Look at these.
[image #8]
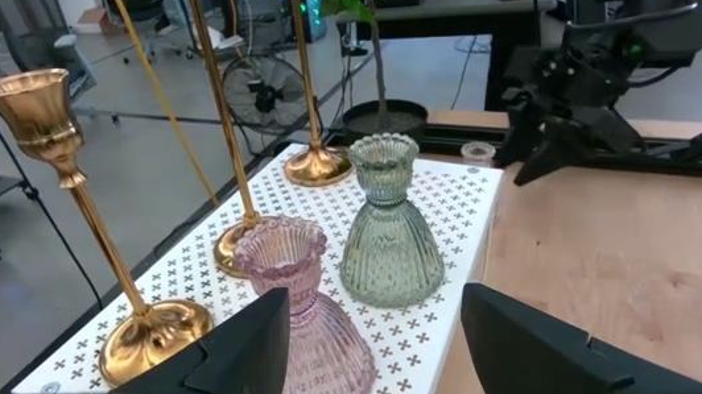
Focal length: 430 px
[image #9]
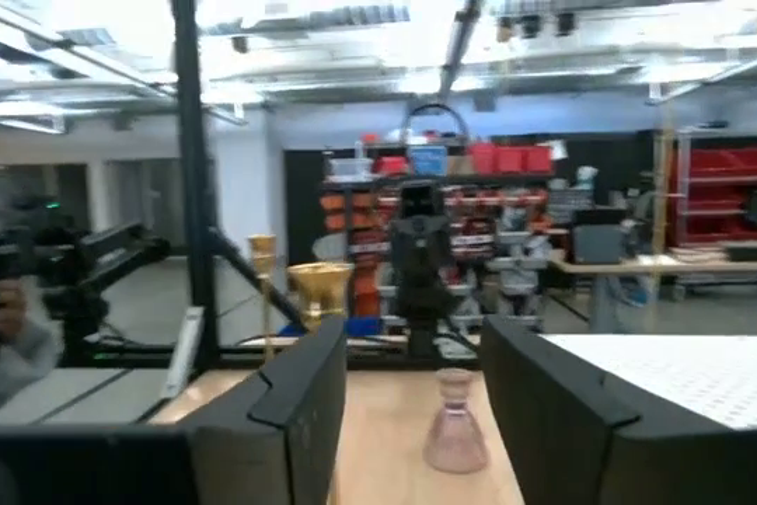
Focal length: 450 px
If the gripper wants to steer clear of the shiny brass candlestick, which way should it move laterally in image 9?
Right
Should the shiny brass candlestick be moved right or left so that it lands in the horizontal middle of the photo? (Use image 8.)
Right
